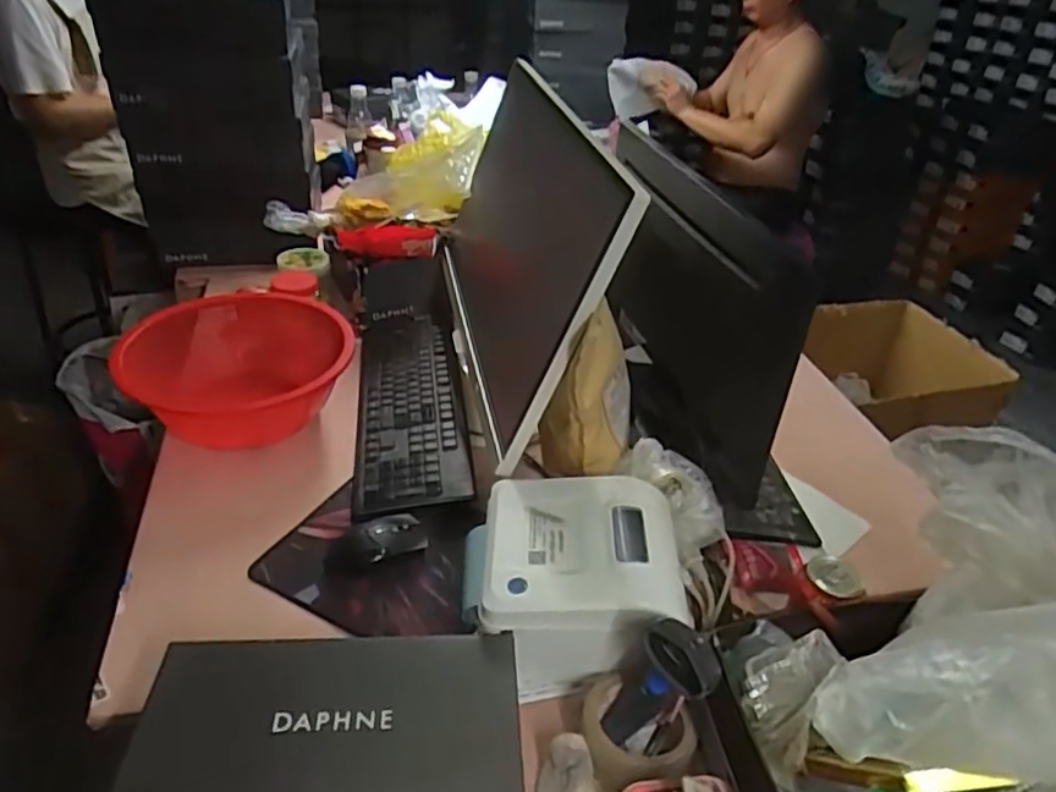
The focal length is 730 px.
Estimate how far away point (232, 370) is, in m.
0.923
